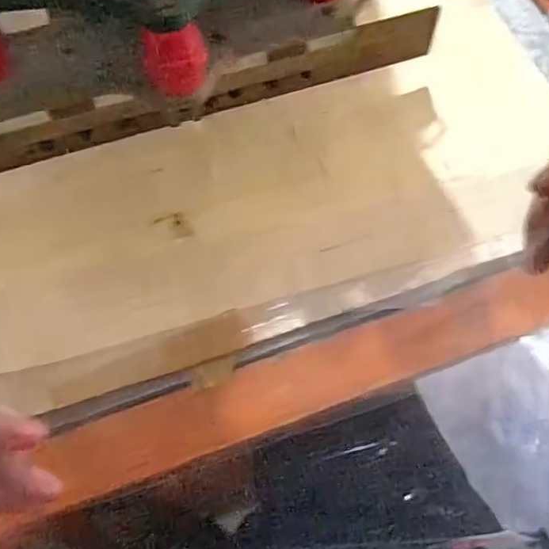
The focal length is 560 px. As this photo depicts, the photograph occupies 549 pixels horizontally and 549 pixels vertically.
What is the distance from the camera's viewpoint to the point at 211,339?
1.305 feet

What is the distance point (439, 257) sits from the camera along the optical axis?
1.378 feet

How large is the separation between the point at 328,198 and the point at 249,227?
71 millimetres

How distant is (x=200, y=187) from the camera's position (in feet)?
1.51

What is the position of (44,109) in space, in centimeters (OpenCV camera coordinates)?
(-15.0, -10.8, 38.1)

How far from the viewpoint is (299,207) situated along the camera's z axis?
0.46 meters

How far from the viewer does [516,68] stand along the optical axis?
52.4cm

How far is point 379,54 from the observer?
452 millimetres

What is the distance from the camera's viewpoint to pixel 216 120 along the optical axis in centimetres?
48.1

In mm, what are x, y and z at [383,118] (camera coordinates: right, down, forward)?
(95, -136, 499)

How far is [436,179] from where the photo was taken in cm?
46.5

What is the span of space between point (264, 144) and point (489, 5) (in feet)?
0.95

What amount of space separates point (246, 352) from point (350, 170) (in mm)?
182

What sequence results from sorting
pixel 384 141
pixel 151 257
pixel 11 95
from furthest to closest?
pixel 384 141
pixel 151 257
pixel 11 95

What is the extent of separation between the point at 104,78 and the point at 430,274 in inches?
10.32

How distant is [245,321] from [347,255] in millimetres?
98

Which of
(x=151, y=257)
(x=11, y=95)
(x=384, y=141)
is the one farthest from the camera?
(x=384, y=141)

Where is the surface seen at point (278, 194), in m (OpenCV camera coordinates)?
(0.004, -0.065, 0.463)

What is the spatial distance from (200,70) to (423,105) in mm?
225

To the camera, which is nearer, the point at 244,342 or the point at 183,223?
the point at 244,342

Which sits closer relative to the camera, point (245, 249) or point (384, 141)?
point (245, 249)

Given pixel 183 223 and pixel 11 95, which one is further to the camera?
pixel 183 223

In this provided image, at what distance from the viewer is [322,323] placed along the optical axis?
0.41 metres
